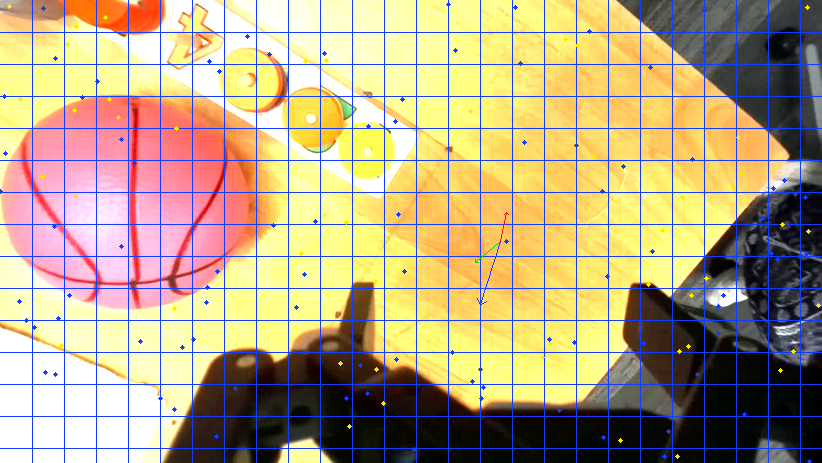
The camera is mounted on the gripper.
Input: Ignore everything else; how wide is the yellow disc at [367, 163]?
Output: 3.7 cm
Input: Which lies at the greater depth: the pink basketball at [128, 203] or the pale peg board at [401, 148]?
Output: the pale peg board
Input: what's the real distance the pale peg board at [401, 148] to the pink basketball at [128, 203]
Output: 16.8 cm
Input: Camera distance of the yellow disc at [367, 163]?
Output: 31.4 cm
